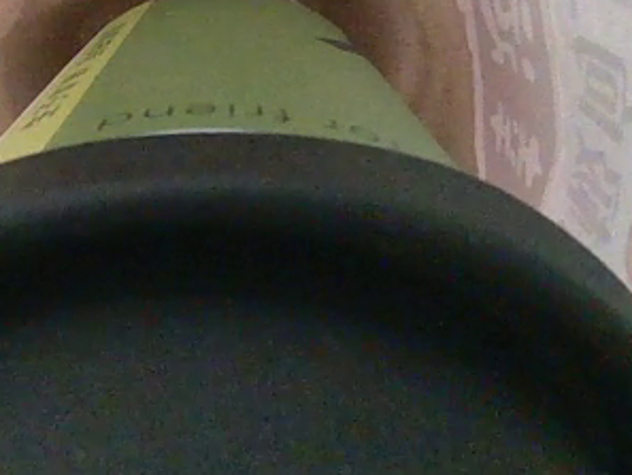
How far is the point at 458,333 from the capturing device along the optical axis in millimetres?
63

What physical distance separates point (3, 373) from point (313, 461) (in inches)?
0.84

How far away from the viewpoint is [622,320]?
0.211 ft

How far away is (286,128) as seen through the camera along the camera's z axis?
0.236 feet

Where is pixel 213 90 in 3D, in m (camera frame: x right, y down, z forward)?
(-0.010, -0.015, 0.082)

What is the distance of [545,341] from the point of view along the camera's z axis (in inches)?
2.61

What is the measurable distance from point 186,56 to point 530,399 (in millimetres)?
56

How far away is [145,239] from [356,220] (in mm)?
15

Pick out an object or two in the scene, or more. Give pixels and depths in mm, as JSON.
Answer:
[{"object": "takeout coffee", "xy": [209, 79], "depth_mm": 86}]

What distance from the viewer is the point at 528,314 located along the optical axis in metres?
0.064

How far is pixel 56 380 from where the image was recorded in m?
0.054

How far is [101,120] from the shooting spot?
0.077 m

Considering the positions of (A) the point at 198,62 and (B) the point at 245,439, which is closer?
(B) the point at 245,439

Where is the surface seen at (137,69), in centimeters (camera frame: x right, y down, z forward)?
(-2.1, -1.9, 9.4)

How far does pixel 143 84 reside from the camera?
0.086 metres

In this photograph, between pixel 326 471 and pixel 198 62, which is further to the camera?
pixel 198 62
